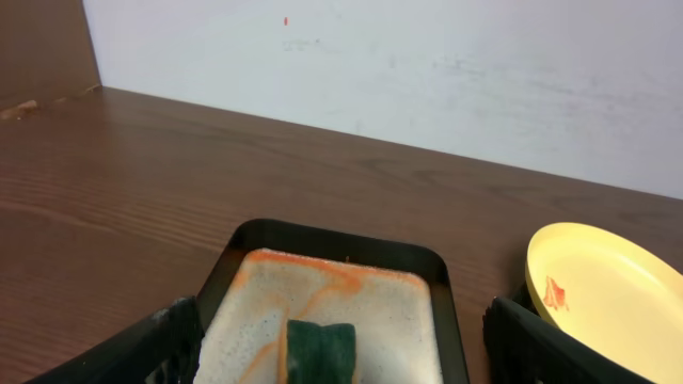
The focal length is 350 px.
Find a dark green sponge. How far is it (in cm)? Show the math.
Pixel: (321, 346)
Endpoints: (287, 352), (355, 352)
Size in pixels = 355 - 287 = 68 px
True size ≈ 4.6 cm
Depth = focal length · true size / size in pixels = 350 · 4.6 / 68 = 23.7 cm
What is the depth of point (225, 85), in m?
0.59
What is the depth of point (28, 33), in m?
0.49
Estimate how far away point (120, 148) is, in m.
0.47
